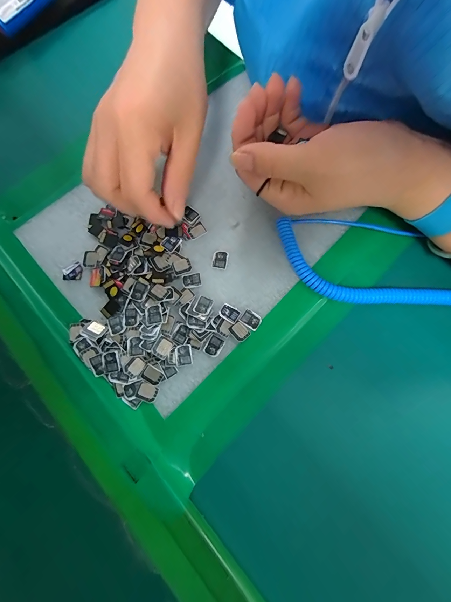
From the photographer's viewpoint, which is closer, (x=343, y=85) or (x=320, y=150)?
(x=320, y=150)

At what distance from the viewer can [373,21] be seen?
0.442ft

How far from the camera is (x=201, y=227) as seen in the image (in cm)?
23.2

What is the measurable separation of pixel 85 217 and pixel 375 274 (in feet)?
0.807

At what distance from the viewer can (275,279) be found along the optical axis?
0.724 feet

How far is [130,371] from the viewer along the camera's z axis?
0.655 feet

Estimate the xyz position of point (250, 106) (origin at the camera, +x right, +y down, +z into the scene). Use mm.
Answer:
(16, -127, 182)

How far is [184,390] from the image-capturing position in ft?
0.665

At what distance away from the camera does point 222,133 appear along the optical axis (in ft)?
0.830

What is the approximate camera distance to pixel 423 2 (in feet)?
0.368

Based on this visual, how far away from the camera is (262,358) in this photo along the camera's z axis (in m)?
0.209

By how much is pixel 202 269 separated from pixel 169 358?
0.239 ft

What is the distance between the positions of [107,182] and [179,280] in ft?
0.276

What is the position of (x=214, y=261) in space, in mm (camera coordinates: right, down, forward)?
(-9, -31, 223)

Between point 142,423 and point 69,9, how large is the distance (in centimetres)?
42.2

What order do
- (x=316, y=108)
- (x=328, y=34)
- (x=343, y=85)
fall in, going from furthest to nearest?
(x=316, y=108), (x=343, y=85), (x=328, y=34)

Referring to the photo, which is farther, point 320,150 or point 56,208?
point 56,208

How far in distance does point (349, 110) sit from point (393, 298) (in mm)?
143

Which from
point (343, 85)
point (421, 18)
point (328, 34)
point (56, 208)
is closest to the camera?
point (421, 18)

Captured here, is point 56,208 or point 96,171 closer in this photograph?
point 96,171

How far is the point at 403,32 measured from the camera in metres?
0.126

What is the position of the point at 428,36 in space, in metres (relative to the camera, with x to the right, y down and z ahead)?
(0.087, -0.113, 0.120)

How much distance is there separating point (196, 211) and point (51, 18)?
27.7cm
